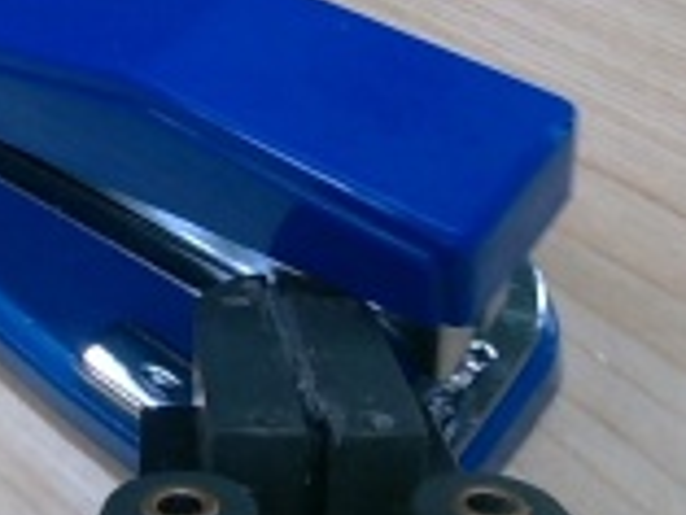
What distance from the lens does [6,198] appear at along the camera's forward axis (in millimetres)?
143

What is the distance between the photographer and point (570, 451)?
0.136 m

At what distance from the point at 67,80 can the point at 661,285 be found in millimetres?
99

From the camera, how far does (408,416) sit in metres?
0.079

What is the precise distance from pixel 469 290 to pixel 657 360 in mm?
71

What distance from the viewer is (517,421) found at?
12.3 centimetres

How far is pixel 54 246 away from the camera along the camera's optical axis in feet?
0.452

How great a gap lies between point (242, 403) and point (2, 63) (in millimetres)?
53

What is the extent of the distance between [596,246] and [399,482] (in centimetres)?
9.1

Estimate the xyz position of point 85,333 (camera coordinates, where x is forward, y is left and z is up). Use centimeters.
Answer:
(11.8, 3.3, -1.0)

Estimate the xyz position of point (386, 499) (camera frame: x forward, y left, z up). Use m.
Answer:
(0.077, -0.003, -0.020)

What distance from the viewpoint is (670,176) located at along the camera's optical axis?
6.64 inches

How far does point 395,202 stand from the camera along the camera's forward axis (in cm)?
8.6

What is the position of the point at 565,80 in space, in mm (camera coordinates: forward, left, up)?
(182, -39, 32)

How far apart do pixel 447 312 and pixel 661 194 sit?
0.091 m

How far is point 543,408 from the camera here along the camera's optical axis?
0.455 ft

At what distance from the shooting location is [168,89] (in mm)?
94
